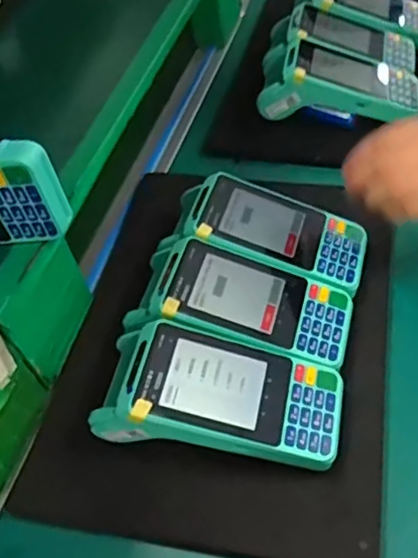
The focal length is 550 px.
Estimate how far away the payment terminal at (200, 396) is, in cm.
38.7
